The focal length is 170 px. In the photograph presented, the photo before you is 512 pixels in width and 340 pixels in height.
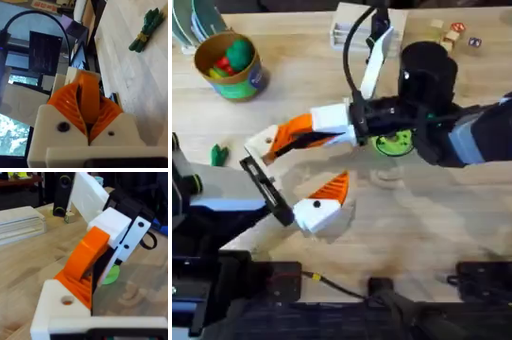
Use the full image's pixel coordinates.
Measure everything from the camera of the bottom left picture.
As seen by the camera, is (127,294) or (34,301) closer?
(34,301)

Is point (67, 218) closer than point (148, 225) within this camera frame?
No

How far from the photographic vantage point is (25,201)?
3.24 m

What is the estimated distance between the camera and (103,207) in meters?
0.24

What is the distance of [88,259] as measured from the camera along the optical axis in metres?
0.14

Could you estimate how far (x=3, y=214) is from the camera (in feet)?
1.74

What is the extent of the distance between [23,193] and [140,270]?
11.946ft

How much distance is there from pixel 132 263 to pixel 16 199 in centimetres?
332.7

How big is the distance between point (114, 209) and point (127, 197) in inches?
0.83

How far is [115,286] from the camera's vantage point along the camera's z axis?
1.273 ft

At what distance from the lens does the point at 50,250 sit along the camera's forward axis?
0.48 metres

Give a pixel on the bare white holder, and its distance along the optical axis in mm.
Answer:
[12,224], 510 mm

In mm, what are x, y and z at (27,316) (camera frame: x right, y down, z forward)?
(-102, 110, 314)

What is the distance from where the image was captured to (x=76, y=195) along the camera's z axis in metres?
0.28

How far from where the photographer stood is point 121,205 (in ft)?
0.66

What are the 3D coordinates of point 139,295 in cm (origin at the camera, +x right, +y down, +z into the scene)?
(12.2, 8.8, 36.9)

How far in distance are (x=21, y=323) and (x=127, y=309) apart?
202 mm

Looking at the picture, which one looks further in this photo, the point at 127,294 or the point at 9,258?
the point at 9,258
